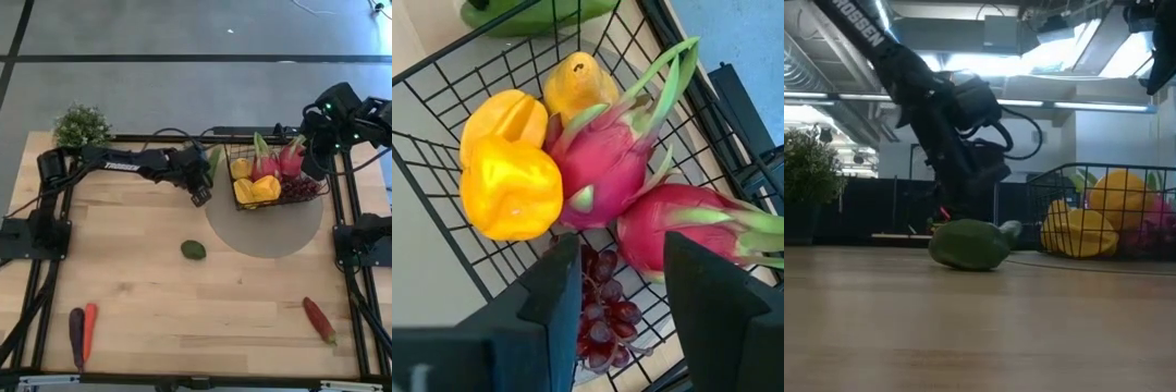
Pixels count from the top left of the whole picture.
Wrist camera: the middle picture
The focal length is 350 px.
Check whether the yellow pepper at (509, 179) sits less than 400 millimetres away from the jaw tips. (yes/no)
yes
